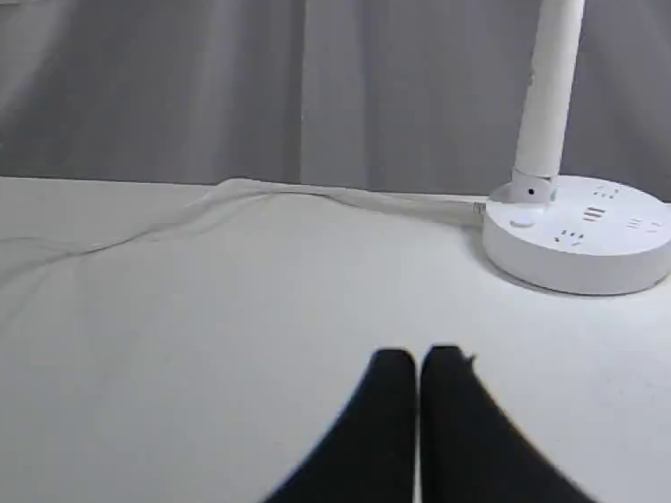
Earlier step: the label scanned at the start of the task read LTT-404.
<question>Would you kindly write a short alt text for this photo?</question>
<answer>A robot gripper's dark fingers point over a white table in front of a grey curtain.</answer>
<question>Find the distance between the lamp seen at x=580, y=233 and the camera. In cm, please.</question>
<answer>56.0 centimeters</answer>
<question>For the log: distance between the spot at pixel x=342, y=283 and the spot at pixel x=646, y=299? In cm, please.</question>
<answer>21.1 centimeters</answer>
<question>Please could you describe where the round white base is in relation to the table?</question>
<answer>The round white base is on the table, near its back edge at the right.</answer>
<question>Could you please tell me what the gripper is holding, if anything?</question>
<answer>Nothing</answer>
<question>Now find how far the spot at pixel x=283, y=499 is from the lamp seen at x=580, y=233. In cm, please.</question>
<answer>51.7 centimeters</answer>
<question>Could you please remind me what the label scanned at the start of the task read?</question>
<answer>LTT-404</answer>
